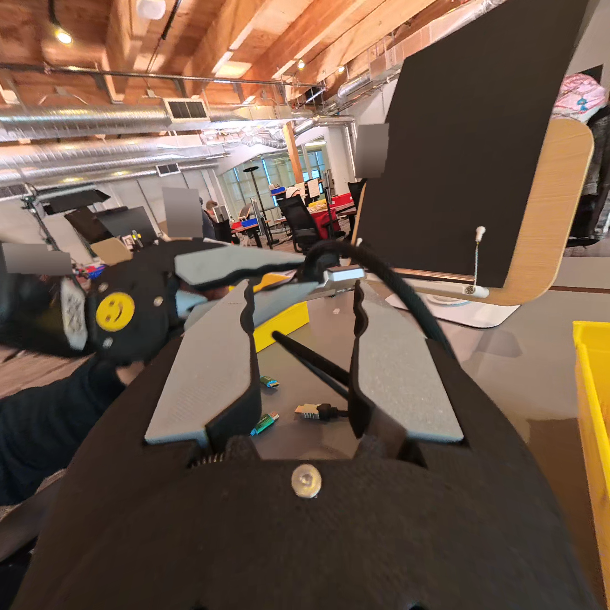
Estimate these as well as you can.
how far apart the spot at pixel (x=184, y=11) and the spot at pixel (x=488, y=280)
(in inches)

198.0 in

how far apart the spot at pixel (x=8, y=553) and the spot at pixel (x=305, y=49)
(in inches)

228.5 in

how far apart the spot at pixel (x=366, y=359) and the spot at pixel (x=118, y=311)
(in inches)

7.0 in

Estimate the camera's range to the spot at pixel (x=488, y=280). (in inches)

13.8 in

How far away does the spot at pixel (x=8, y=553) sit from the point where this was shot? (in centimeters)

35.0 cm

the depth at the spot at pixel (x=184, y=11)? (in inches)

128.1 in

